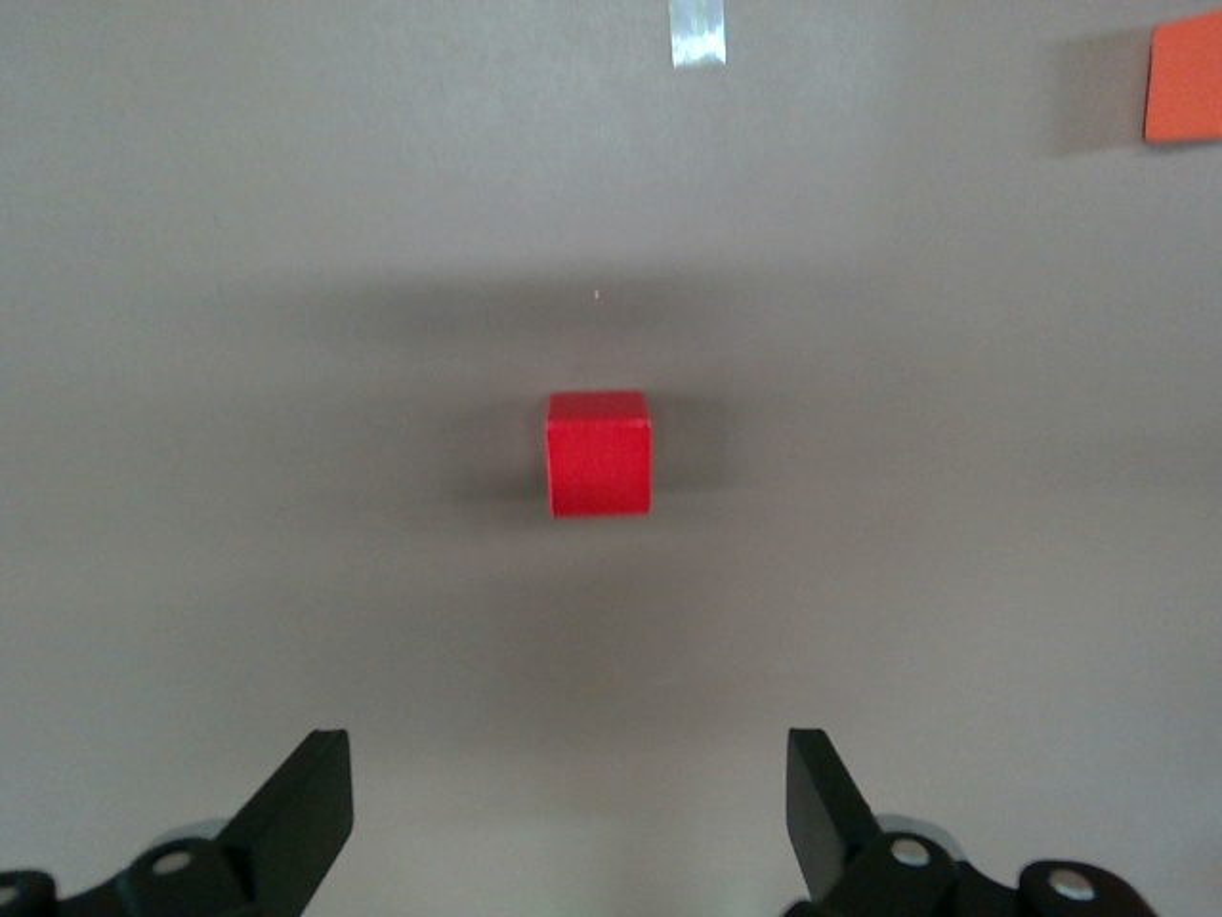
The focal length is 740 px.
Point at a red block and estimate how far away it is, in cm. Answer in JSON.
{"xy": [600, 453], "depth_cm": 34.3}
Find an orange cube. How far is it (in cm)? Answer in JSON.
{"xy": [1184, 83], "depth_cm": 32.6}
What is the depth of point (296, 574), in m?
0.41
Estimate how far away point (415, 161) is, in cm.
33.6
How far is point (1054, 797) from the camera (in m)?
0.51
